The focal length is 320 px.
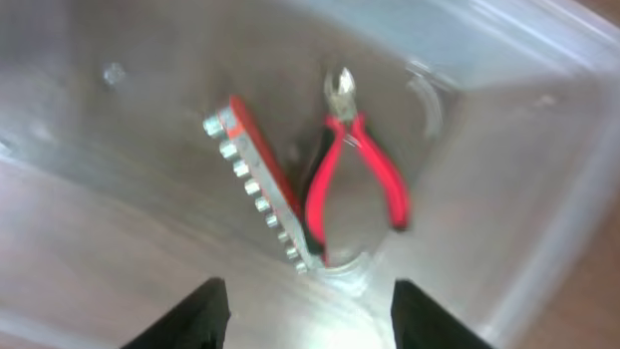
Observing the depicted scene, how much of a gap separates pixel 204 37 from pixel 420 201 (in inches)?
6.84

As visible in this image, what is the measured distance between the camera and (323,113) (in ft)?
0.67

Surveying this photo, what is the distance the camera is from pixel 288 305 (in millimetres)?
237

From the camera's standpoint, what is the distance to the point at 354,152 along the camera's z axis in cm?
21.2

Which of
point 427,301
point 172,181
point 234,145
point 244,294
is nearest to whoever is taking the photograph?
point 427,301

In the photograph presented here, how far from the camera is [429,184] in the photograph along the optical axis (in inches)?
8.67

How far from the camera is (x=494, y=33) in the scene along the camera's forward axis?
0.652 feet

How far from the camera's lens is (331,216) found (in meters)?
0.22

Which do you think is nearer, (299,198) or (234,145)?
(234,145)

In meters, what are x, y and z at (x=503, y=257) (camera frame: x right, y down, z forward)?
(0.142, 0.061, 0.237)

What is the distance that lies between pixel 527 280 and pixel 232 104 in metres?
0.25

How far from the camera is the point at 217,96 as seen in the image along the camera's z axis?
0.653 feet

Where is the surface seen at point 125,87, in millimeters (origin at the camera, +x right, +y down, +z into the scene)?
(-113, -53, 195)

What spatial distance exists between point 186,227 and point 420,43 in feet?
0.63

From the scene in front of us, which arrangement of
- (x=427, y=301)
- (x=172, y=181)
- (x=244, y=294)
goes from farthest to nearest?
(x=244, y=294)
(x=172, y=181)
(x=427, y=301)

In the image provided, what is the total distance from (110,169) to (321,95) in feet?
0.47

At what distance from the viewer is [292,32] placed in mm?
193

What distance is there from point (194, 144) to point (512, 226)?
227mm

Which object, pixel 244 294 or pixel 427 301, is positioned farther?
pixel 244 294

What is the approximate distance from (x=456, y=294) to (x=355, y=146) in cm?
13.9

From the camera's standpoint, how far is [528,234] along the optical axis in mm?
233

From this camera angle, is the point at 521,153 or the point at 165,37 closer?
the point at 165,37

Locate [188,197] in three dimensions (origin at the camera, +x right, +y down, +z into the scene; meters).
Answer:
(-0.080, 0.016, 0.213)
